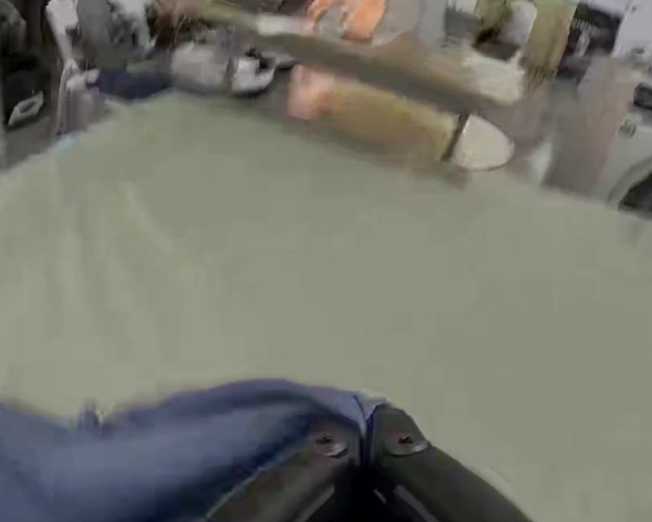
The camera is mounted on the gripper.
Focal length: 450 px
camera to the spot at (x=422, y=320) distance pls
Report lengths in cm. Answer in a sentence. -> Looking through the camera, the spot at (x=422, y=320) is about 51 centimetres away.
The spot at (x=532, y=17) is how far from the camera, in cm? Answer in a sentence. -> From where the picture was taken, the spot at (x=532, y=17) is about 479 centimetres away.
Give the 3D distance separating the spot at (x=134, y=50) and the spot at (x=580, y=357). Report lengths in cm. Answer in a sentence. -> The spot at (x=134, y=50) and the spot at (x=580, y=357) are 190 centimetres apart.
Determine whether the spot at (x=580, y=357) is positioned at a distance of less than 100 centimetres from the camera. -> yes
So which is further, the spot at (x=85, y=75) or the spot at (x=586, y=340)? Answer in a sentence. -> Comparing how far the spot at (x=85, y=75) and the spot at (x=586, y=340) are from the camera, the farther is the spot at (x=85, y=75).
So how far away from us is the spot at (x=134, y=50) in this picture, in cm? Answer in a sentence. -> Looking through the camera, the spot at (x=134, y=50) is about 167 centimetres away.
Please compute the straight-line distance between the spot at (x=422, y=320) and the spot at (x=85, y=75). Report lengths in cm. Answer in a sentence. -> The distance from the spot at (x=422, y=320) to the spot at (x=85, y=75) is 167 centimetres.
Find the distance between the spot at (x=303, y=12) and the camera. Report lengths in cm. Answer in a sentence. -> Relative to the camera, the spot at (x=303, y=12) sits at a depth of 115 centimetres.
